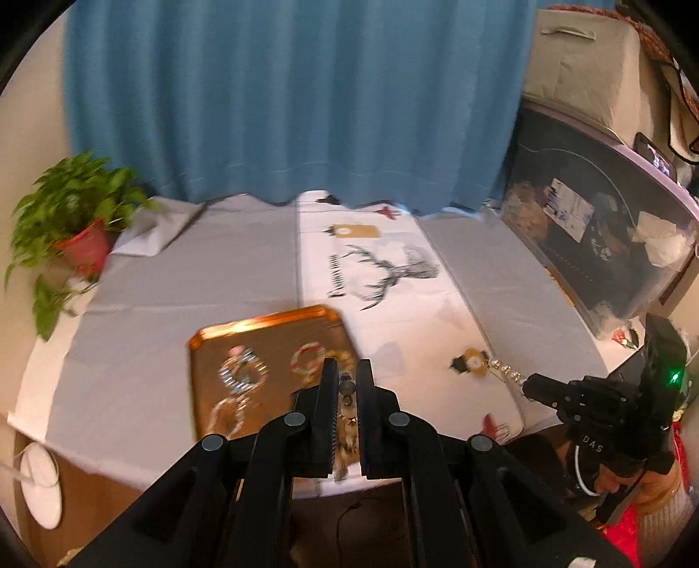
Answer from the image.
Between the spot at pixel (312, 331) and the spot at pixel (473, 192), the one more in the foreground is the spot at pixel (312, 331).
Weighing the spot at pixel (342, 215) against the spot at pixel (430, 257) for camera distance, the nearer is the spot at pixel (430, 257).
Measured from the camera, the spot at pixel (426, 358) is 40.4 centimeters away.
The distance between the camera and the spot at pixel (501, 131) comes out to 55.6 centimeters.
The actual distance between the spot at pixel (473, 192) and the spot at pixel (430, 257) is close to 33.1 centimeters.
